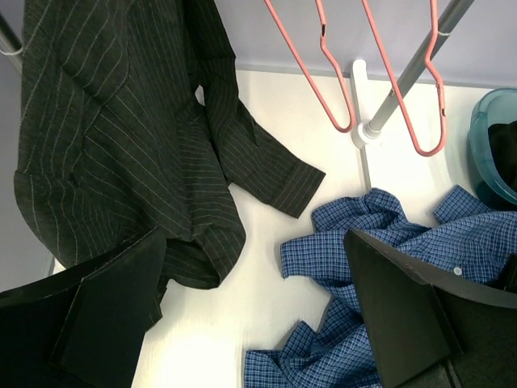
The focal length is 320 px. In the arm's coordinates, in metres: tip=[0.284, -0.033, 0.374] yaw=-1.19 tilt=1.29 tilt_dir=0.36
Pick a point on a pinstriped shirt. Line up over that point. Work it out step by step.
Pinstriped shirt: pixel (124, 157)
Spot straight below the gripper: (238, 307)
Gap right in the picture ≈ -0.111 m
Gap up in the picture ≈ 0.103 m
Picture right, in the arm's axes = (cos(yaw), sin(yaw)) = (cos(-1.19), sin(-1.19)) = (0.372, -0.928)
Picture up, in the arm's axes = (-sin(yaw), cos(yaw)) = (0.928, 0.372)
Move = gap right · picture right + gap up · picture up = -0.111 · (0.372, -0.928) + 0.103 · (0.928, 0.372) = (0.054, 0.141) m
Goal = tip + move = (0.284, -0.033) + (0.054, 0.141) = (0.338, 0.108) m
Length of the move = √(0.054² + 0.141²) = 0.151 m
Lined up before moving (within 0.02 m)? 0.151 ≥ 0.02, so no
